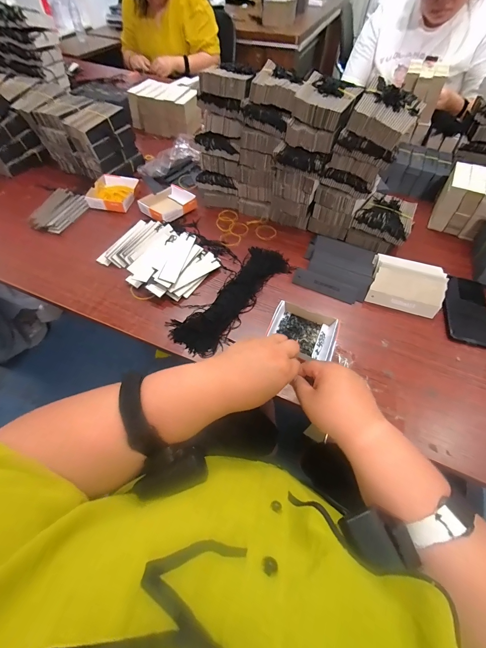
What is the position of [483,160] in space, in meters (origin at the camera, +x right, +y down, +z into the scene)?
(0.639, -0.434, 0.771)

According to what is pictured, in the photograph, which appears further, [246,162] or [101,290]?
[246,162]

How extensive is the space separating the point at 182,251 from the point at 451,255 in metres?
0.609

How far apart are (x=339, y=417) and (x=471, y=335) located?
38.2cm

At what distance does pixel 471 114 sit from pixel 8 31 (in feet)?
4.463

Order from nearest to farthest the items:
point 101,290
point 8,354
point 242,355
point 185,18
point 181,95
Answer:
1. point 242,355
2. point 101,290
3. point 181,95
4. point 8,354
5. point 185,18

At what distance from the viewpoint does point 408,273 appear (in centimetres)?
57.4

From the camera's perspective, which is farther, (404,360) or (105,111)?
(105,111)

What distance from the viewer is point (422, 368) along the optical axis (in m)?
0.496

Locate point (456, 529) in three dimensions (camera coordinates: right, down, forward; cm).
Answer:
(18.2, 17.5, 24.8)

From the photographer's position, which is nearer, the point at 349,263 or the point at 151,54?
the point at 349,263

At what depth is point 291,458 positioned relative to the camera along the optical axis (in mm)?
996

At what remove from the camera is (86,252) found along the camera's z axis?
2.149 feet

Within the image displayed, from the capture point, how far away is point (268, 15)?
1574mm

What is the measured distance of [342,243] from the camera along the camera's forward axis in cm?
67.6

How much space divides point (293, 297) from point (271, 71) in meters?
0.459

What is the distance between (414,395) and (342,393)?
229 mm

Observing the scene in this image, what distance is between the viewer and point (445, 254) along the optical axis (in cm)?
67.0

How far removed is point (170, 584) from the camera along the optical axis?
0.564 feet

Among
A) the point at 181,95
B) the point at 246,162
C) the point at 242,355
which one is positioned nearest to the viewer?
the point at 242,355

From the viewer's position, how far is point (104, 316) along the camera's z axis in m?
0.542

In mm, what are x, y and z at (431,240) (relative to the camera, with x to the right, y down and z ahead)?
(455, -202, 700)

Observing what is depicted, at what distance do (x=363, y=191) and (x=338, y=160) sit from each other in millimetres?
79
